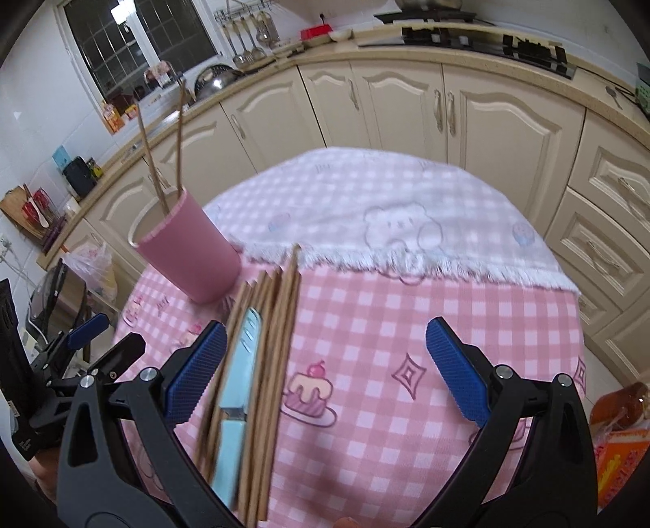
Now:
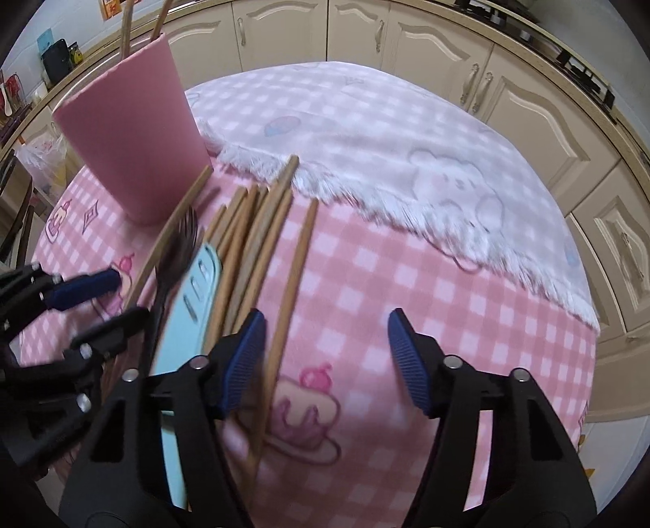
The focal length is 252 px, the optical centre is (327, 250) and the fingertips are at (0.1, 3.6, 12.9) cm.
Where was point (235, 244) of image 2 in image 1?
[264, 304]
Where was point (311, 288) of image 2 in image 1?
[309, 319]
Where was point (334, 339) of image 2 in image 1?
[324, 345]
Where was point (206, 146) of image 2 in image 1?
[233, 248]
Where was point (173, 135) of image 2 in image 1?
[212, 250]
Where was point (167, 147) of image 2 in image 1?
[210, 257]
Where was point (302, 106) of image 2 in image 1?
[290, 202]
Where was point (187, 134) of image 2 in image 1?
[220, 245]
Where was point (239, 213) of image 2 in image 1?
[264, 286]
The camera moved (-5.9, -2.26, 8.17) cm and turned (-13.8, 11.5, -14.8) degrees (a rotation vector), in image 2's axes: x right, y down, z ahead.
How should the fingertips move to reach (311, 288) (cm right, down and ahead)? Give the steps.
In image 1: (309, 319)
Lens distortion: small
Corrected for the turn = (309, 319) rotated by (13.8, -11.5, 14.8) degrees = (249, 245)
Shift in x = 249 - 311 = -62 px
Pixels from centre = 249 - 327 = -78 px
Depth = (focal length · move right - pixels from centre · move ahead) / shift = (252 · (-5.9) - (-78) · 8.17) / (-62) = (-1486.8 - (-637.26)) / (-62) = -849.54 / (-62) = 13.7 cm
Right of the camera = (x - centre x) · depth / focal length = (311 - 327) · 13.7 / 252 = -0.9 cm
Down from the camera = (y - centre y) · depth / focal length = (288 - 250) · 13.7 / 252 = 2.1 cm
From the fingertips = (right, down, depth) - fingertips = (-0.9, 2.1, 13.7) - (0.1, 3.6, 12.9) = (-1.0, -1.5, 0.8) cm
Between the fingers? maybe
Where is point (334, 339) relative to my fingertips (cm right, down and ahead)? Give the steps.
In image 1: (324, 345)
Lens distortion: small
Corrected for the turn = (324, 345) rotated by (13.8, -11.5, 14.8) degrees = (258, 272)
Shift in x = 258 - 334 = -76 px
Pixels from centre = 258 - 327 = -69 px
Depth = (focal length · move right - pixels from centre · move ahead) / shift = (252 · (-5.9) - (-69) · 8.17) / (-76) = (-1486.8 - (-563.73)) / (-76) = -923.07 / (-76) = 12.1 cm
Right of the camera ≈ 0.3 cm
Down from the camera ≈ 4.5 cm
From the fingertips = (right, down, depth) - fingertips = (0.3, 4.5, 12.1) - (0.1, 3.6, 12.9) = (0.2, 0.9, -0.8) cm
Between the fingers? yes
